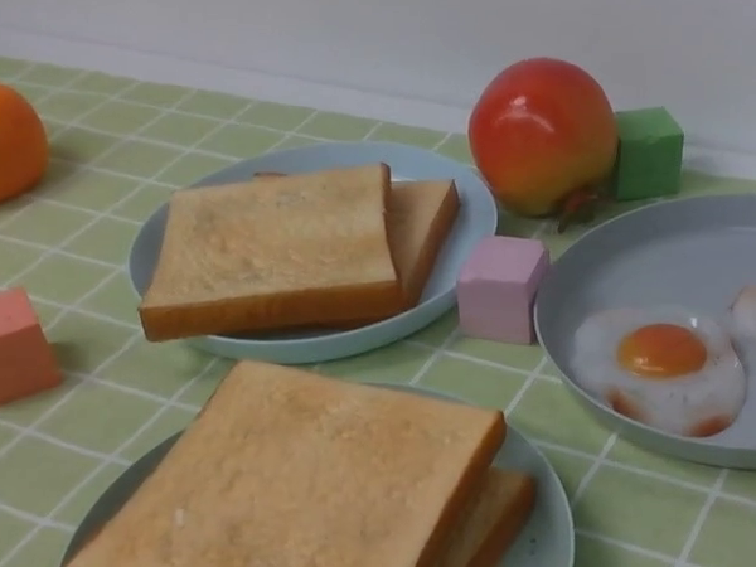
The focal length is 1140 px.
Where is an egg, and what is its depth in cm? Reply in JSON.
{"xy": [655, 360], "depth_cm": 49.0}
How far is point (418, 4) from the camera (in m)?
0.69
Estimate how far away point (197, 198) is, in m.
0.58
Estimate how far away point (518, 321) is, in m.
0.52
